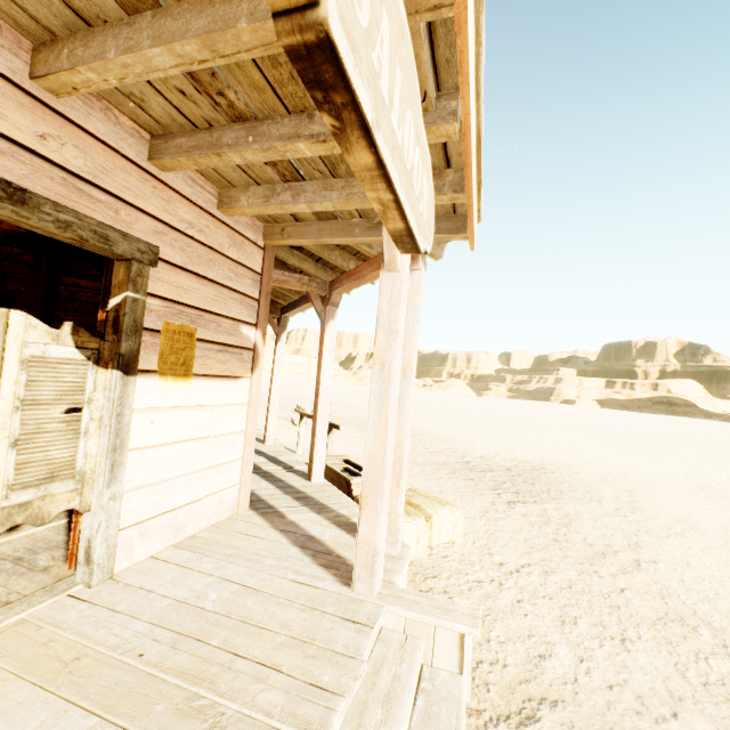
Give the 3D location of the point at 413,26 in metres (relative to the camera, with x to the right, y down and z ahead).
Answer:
(0.19, -1.35, 1.45)

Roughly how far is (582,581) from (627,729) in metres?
1.87

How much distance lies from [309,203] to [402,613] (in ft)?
9.76

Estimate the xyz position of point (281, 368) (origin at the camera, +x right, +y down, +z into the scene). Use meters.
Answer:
(-1.70, 0.08, 7.41)

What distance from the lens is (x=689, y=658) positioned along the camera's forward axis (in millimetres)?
2785

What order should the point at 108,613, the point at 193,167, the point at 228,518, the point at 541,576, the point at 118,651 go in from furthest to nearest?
1. the point at 541,576
2. the point at 228,518
3. the point at 193,167
4. the point at 108,613
5. the point at 118,651

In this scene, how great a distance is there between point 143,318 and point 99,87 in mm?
1276

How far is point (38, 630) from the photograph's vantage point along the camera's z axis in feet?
6.26

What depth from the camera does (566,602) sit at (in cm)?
340

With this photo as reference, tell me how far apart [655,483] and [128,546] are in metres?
11.3

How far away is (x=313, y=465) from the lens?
16.4ft

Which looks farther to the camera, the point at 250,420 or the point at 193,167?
the point at 250,420

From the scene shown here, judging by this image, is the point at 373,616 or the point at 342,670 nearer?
the point at 342,670

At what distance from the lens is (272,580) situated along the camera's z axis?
8.41 feet

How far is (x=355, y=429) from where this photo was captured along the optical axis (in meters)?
14.1

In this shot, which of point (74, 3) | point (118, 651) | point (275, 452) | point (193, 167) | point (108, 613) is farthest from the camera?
point (275, 452)

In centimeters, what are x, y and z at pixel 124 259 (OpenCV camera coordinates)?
(-157, -69, 239)

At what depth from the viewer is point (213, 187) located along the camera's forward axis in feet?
10.0

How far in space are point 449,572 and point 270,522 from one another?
6.25 feet

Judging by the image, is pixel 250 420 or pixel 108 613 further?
pixel 250 420

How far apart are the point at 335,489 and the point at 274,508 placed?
1.04 meters

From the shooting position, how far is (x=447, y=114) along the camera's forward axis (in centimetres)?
186

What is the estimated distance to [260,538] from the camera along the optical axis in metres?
3.18
